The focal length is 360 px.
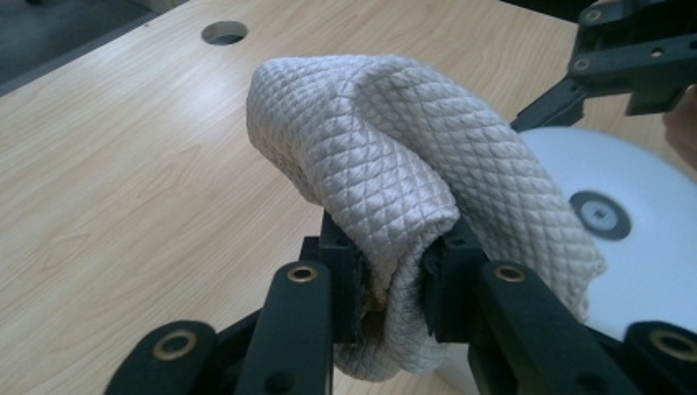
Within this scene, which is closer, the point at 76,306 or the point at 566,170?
the point at 566,170

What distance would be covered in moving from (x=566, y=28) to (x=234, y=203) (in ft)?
1.376

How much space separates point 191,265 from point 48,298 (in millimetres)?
83

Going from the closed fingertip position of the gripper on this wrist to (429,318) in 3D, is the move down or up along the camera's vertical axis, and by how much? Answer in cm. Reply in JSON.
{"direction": "down", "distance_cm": 1.9}

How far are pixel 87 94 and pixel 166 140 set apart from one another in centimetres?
10.4

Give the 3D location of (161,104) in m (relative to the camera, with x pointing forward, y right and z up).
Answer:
(0.315, -0.166, 0.083)

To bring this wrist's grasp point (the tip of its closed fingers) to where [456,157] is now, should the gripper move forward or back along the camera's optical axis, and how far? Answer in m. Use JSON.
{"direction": "back", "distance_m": 0.033}

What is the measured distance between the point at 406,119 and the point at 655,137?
346mm

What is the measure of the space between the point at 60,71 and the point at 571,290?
1.441ft

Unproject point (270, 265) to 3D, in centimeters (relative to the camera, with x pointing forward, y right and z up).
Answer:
(23.0, -5.1, -4.4)

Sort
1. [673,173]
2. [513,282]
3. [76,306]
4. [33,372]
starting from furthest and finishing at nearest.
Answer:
[76,306]
[33,372]
[673,173]
[513,282]

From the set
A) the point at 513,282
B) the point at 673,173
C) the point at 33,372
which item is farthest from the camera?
the point at 33,372

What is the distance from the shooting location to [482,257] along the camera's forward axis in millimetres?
72

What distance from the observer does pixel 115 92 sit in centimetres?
32.3

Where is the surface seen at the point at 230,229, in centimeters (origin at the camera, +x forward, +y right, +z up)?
(24.5, -8.1, -2.2)

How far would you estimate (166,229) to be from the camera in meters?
0.243

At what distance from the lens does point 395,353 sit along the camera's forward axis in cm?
8.6

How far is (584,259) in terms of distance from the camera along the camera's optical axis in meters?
0.075

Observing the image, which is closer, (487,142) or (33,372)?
(487,142)

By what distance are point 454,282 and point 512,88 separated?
0.328 meters

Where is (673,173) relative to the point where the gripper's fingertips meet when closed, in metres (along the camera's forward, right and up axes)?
(0.011, 0.105, 0.016)

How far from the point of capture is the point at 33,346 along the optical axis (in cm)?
19.8

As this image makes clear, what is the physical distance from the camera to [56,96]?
31.8 cm

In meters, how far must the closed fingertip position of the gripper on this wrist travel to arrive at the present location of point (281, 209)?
0.153

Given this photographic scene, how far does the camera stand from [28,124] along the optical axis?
0.974 feet

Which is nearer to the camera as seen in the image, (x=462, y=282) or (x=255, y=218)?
(x=462, y=282)

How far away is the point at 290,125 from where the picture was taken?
0.081m
